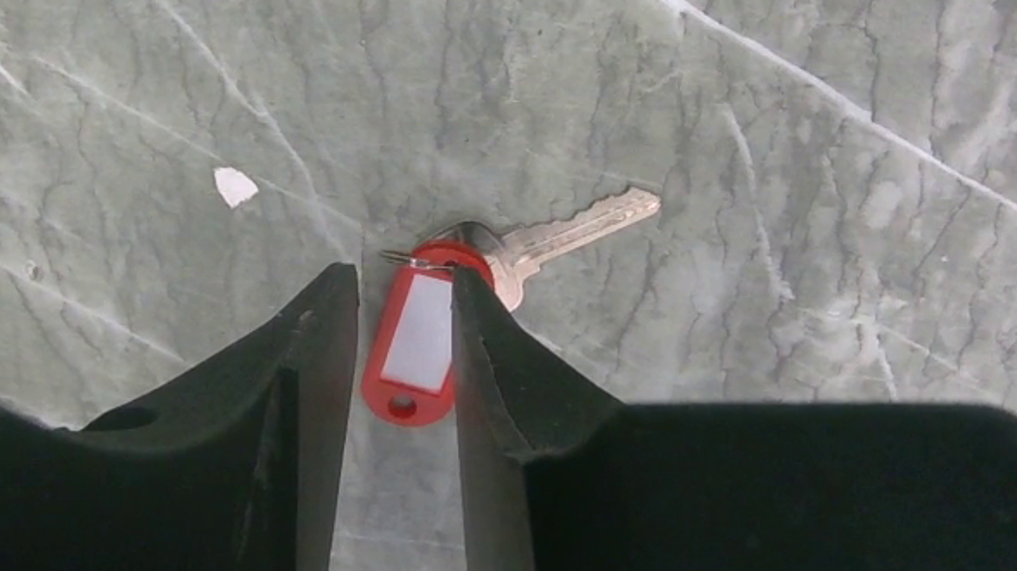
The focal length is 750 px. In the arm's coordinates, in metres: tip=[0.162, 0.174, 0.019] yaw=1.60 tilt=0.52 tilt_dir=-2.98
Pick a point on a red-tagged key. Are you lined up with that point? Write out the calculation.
Red-tagged key: pixel (414, 338)
Spot straight below the gripper: (404, 259)
Error right in the image ≈ 0.001 m
Error up in the image ≈ -0.020 m
Image right, in the arm's axes = (cos(yaw), sin(yaw)) = (cos(1.60), sin(1.60)) = (-0.029, 1.000)
Image up, in the arm's axes = (-sin(yaw), cos(yaw)) = (-1.000, -0.029)
Move = error right * image right + error up * image up = 0.001 * (-0.029, 1.000) + (-0.020) * (-1.000, -0.029) = (0.020, 0.002) m
Goal = tip + move = (0.162, 0.174) + (0.020, 0.002) = (0.182, 0.176) m
Distance to move = sqrt(0.020^2 + 0.002^2) = 0.02010 m
Lined up (within 0.02 m)? 0.02010 >= 0.02, so no
